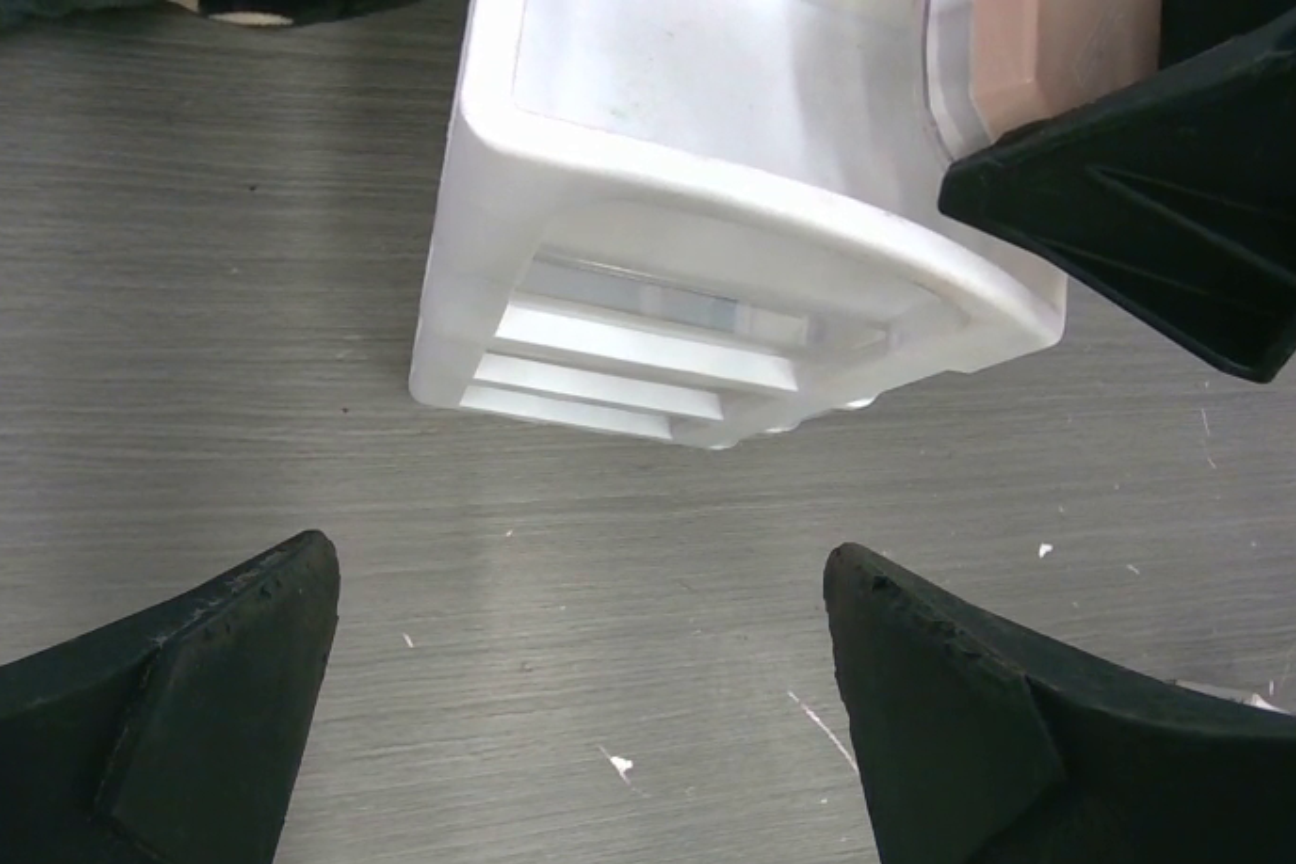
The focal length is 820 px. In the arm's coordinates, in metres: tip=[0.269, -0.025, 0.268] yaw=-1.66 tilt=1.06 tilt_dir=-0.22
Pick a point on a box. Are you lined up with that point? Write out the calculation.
Box: pixel (696, 208)
Where the gripper would land, going straight down: (460, 582)
Offset right in the picture ≈ 0.023 m
Offset up in the picture ≈ 0.069 m
Picture right, in the arm's axes = (cos(yaw), sin(yaw)) = (cos(-1.66), sin(-1.66)) = (-0.089, -0.996)
Picture up, in the arm's axes = (-sin(yaw), cos(yaw)) = (0.996, -0.089)
Move = offset right × picture right + offset up × picture up = 0.023 × (-0.089, -0.996) + 0.069 × (0.996, -0.089) = (0.067, -0.029) m
Goal = tip + move = (0.269, -0.025) + (0.067, -0.029) = (0.336, -0.054) m
Length of the move = √(0.067² + (-0.029)²) = 0.073 m
Lined up (within 0.02 m)? 0.073 ≥ 0.02, so no
